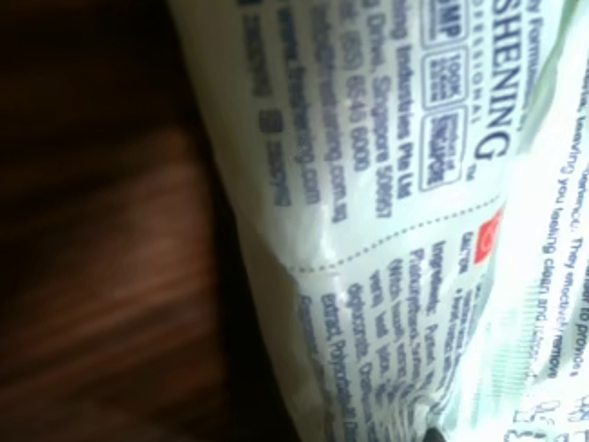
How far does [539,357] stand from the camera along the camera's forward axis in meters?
0.11

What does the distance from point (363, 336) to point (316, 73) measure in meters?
0.03

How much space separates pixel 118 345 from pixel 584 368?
0.292 ft

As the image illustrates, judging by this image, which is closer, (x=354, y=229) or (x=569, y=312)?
(x=354, y=229)

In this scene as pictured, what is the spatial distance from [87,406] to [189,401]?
0.043 feet

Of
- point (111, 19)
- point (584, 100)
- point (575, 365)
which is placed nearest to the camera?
point (111, 19)

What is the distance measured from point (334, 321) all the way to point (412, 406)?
20mm

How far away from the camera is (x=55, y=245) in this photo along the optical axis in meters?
0.06

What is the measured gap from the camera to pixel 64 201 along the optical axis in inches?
2.47

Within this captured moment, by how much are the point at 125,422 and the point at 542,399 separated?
80 mm

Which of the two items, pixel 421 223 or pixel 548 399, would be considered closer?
pixel 421 223

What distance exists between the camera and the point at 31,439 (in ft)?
0.24

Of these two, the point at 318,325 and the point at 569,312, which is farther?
the point at 569,312

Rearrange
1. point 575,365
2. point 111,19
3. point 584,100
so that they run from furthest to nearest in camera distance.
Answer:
point 575,365 → point 584,100 → point 111,19

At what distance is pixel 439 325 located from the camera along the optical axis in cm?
7.8

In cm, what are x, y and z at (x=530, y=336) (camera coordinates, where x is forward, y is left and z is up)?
(10.4, -4.3, -2.1)

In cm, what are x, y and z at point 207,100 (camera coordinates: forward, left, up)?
(6.2, 0.9, 1.2)

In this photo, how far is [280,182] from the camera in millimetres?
64

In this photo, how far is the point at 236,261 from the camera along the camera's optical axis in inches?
2.96

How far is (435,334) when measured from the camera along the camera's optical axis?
78 millimetres

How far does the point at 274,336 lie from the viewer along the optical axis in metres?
0.07

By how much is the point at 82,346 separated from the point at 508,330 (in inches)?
2.80

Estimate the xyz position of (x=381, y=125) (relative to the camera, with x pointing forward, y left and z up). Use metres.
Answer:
(0.063, -0.009, 0.010)
